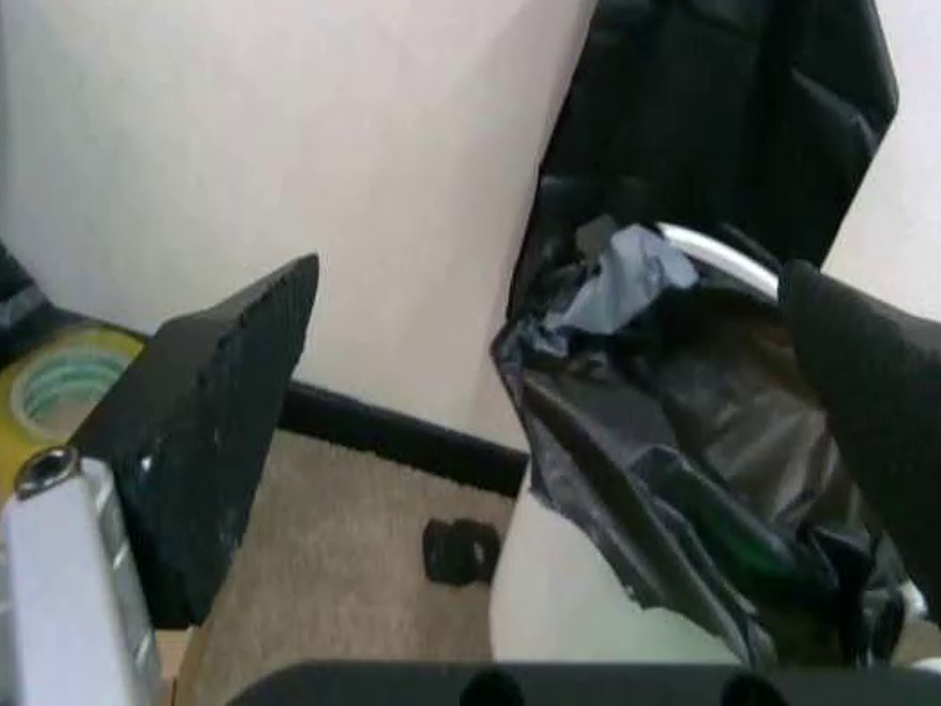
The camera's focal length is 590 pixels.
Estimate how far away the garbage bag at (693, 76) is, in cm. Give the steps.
True size ≈ 25.3 cm
Opposite edges: (585, 45), (885, 131)
Apparent size = √((885 - 585)² + (131 - 45)²) = 312 px
Distance = focal length · true size / apparent size = 590 · 25.3 / 312 = 47.8 cm
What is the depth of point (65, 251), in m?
0.553
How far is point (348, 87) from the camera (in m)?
0.518
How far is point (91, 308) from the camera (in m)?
0.576
